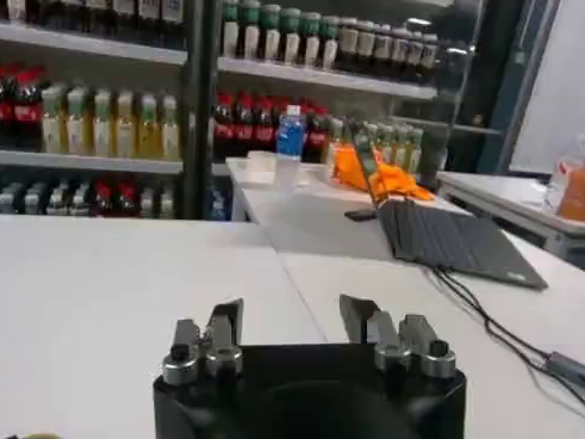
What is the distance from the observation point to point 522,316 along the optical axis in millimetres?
545

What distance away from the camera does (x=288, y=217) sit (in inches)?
31.72

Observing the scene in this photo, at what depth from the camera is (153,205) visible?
4.639 feet

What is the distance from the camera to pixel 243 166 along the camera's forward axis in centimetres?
119.1

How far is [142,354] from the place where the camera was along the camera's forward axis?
368 mm

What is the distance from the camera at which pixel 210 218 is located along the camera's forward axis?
1.424 m

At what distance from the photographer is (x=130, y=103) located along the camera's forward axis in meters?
1.299

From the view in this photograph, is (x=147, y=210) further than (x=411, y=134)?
No

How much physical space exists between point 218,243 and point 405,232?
0.368m

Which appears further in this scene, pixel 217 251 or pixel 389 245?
pixel 389 245

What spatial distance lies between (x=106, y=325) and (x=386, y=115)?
169.0cm

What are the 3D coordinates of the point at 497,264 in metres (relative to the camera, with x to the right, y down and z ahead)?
(0.357, 0.078, 0.687)

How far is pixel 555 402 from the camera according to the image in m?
0.386

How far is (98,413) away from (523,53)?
9.583ft

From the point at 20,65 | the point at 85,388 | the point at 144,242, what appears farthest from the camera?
the point at 20,65

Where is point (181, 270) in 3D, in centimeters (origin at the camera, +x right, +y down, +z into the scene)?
(-15.2, 6.9, 53.7)

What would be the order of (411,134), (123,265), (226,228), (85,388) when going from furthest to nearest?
(411,134) > (226,228) > (123,265) > (85,388)

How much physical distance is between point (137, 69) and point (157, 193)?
48.8cm

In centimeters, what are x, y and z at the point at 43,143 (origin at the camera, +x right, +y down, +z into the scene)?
(-80.6, -24.4, 125.9)

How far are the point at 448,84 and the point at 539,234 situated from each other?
2.218 feet

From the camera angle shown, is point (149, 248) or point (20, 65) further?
point (20, 65)

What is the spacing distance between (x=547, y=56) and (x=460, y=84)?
54.85 inches

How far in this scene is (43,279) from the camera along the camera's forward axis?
1.521 feet
